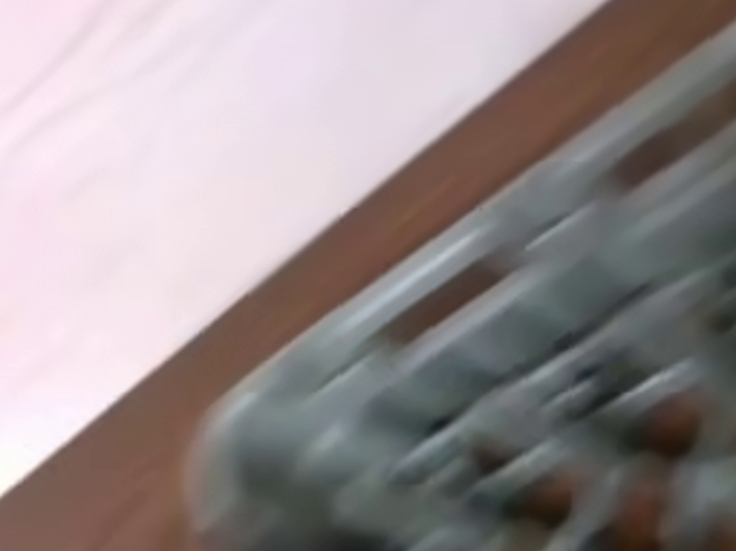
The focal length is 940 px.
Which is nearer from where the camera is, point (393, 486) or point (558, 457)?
point (558, 457)

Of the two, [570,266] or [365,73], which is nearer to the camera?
[570,266]

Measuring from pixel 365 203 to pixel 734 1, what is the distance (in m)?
0.197

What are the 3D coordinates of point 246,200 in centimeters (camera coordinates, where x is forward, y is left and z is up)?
(46.1, 5.5, 3.4)

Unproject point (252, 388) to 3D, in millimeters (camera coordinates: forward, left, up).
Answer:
(335, 39, -40)

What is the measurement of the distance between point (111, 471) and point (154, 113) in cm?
21.8

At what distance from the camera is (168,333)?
0.519 m

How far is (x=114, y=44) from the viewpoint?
38.5 centimetres

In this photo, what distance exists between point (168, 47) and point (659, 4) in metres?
0.205

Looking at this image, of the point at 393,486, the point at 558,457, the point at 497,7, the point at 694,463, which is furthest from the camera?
the point at 497,7

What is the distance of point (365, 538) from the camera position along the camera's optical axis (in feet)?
1.188

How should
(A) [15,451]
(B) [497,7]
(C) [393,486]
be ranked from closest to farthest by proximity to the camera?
(C) [393,486] → (B) [497,7] → (A) [15,451]

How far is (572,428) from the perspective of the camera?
33.9cm

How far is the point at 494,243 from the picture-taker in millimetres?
296

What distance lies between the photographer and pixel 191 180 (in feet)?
1.457

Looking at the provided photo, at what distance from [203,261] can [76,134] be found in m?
0.097

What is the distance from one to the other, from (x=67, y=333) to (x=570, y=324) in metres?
0.273

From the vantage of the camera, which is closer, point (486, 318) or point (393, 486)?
point (486, 318)

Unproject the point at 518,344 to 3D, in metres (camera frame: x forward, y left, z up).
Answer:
(0.347, -0.057, -0.026)

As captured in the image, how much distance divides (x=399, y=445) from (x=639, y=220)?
0.134m

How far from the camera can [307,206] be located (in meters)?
0.472

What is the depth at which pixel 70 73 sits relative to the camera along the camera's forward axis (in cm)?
39.0

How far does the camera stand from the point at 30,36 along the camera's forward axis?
0.375 meters
